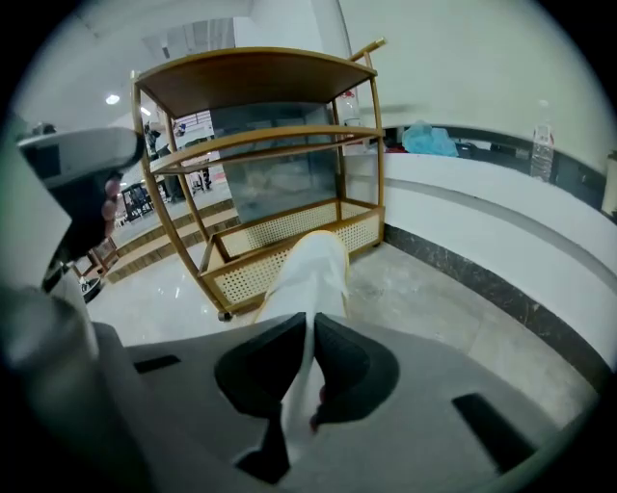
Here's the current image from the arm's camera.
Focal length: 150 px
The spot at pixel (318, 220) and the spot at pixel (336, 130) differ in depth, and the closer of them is the spot at pixel (336, 130).
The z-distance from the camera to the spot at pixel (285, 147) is 0.521 m.
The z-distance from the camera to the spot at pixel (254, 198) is 0.577 m.
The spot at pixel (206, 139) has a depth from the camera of 1.340 m.
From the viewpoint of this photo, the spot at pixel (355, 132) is 0.336 m away.
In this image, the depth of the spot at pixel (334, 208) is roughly 0.761 m.
